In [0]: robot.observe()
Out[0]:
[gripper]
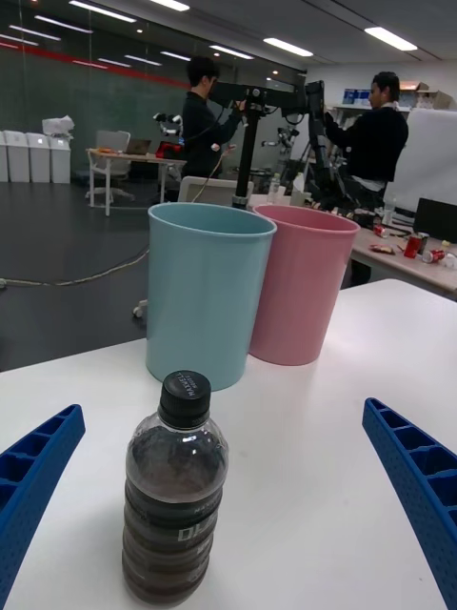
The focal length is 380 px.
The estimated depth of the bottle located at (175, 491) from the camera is 0.2m.
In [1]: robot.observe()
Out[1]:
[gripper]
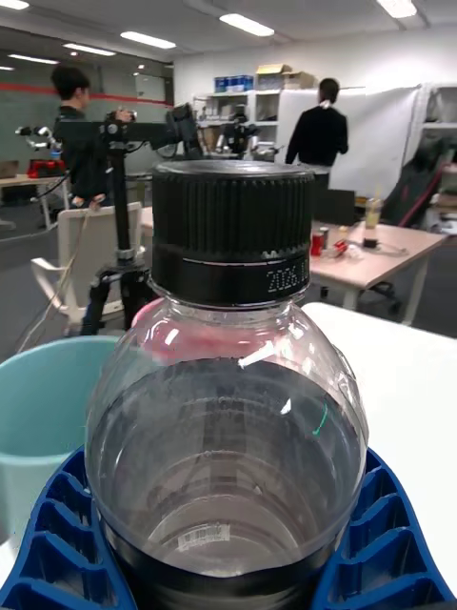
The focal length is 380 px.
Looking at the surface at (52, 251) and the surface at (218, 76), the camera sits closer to the surface at (52, 251).
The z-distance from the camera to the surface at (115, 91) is 6.6m.
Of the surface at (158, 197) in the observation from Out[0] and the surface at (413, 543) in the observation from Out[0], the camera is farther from the surface at (158, 197) in the observation from Out[0].
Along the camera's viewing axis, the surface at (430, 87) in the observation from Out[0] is 6.2m out.
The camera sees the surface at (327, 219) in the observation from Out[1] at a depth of 2.3m.
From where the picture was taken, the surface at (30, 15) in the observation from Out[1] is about 5.5m away.
